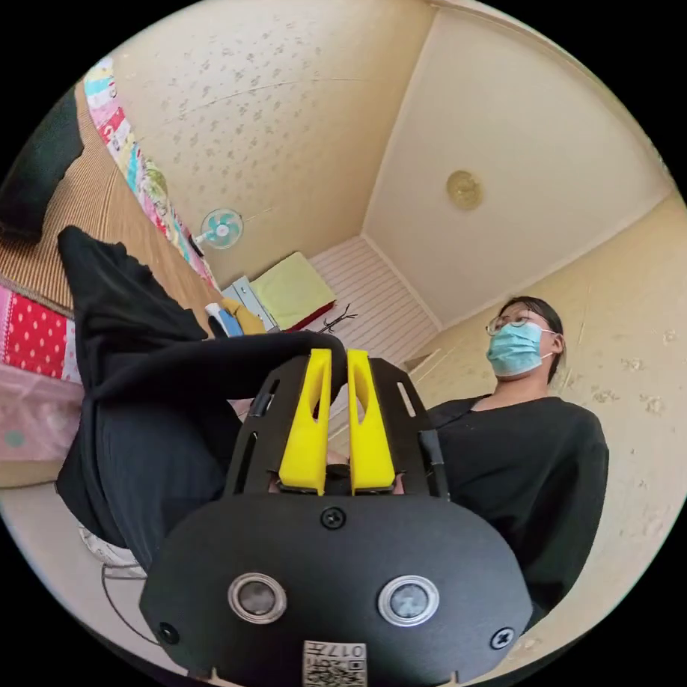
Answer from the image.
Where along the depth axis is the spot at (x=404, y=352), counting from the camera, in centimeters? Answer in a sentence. The spot at (x=404, y=352) sits 347.3 cm from the camera.
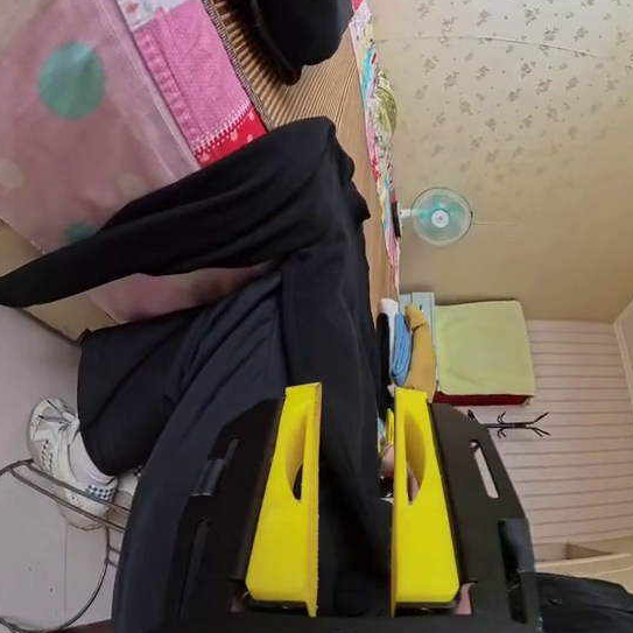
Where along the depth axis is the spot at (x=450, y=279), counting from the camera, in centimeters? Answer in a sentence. The spot at (x=450, y=279) sits 307.7 cm from the camera.
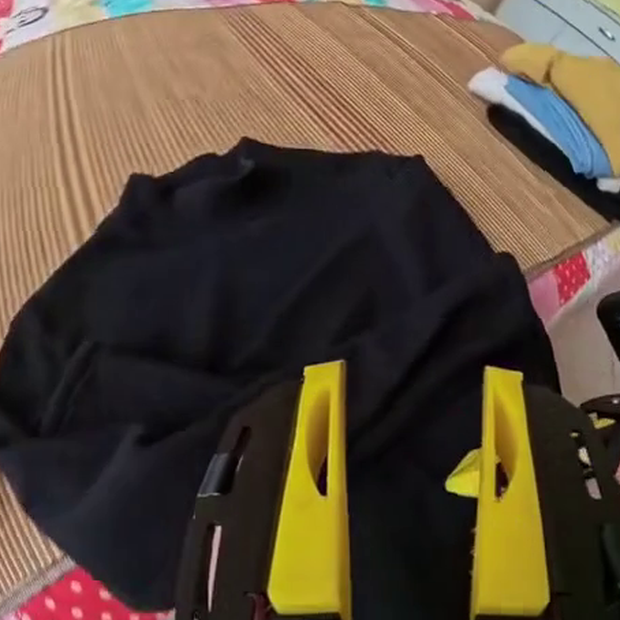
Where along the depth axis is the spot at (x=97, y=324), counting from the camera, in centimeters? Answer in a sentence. The spot at (x=97, y=324) sits 33.1 cm from the camera.
